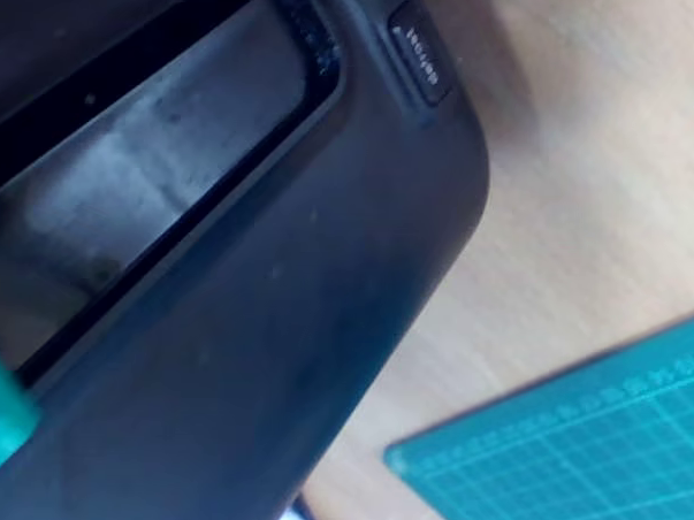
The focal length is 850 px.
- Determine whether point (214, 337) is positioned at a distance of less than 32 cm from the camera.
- Yep.
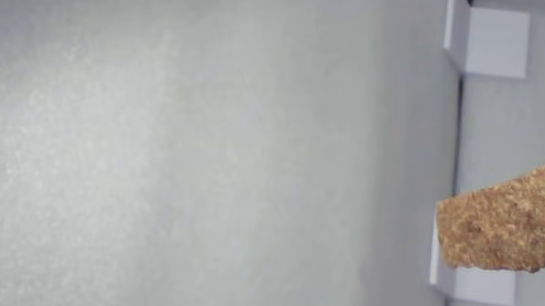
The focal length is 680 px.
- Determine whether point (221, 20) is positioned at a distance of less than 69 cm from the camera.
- Yep.
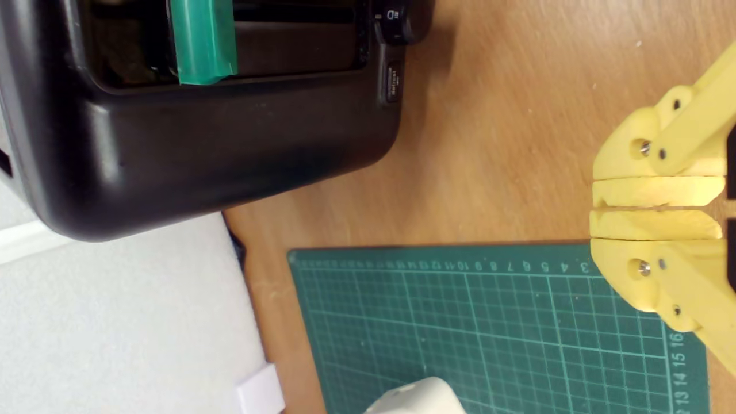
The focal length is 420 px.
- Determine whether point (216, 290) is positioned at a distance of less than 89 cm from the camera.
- Yep.
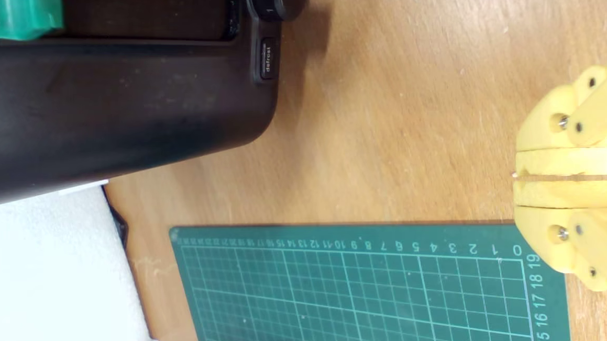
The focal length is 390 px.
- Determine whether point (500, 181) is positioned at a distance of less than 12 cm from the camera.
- Nope.
